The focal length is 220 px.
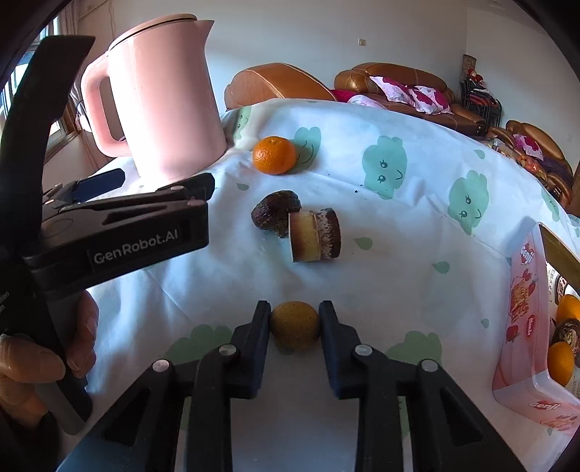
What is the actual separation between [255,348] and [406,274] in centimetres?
11.2

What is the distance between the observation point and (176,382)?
63mm

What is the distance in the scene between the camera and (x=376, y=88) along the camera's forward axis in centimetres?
168.8

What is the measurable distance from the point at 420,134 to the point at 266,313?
0.700ft

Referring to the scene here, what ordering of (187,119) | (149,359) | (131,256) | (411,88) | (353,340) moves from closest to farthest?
1. (131,256)
2. (353,340)
3. (149,359)
4. (187,119)
5. (411,88)

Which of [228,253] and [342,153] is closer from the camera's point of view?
[228,253]

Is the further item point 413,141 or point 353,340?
point 413,141

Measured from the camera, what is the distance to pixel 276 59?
1.59m

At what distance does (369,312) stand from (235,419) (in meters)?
0.10

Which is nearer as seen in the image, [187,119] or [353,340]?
[353,340]

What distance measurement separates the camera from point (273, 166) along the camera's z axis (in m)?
0.22

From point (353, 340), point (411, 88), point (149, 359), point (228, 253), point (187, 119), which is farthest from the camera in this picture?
point (411, 88)

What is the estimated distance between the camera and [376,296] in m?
0.13

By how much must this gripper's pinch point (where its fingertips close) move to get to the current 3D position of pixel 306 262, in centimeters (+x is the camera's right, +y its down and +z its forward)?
(0.9, -2.8, 2.3)

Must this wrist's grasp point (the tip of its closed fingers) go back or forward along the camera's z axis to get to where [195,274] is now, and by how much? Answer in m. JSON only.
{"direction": "forward", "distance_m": 0.019}

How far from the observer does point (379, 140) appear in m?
0.19

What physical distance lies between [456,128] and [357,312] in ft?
9.34

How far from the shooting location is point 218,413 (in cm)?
4.8

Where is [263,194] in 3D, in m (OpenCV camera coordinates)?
(-0.028, -0.054, 0.208)

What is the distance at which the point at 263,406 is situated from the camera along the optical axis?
0.09 meters

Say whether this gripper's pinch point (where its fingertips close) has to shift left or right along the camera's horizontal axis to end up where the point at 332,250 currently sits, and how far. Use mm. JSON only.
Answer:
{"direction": "right", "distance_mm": 23}

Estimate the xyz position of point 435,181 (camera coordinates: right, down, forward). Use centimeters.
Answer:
(13.5, -6.4, 17.2)

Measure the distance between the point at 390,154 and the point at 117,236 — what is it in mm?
218

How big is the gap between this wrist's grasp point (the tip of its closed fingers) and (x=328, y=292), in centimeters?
2.5

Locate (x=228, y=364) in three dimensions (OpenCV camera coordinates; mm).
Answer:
(-23, 41, 70)

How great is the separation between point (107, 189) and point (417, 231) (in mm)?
267

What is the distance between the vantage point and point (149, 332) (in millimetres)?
119
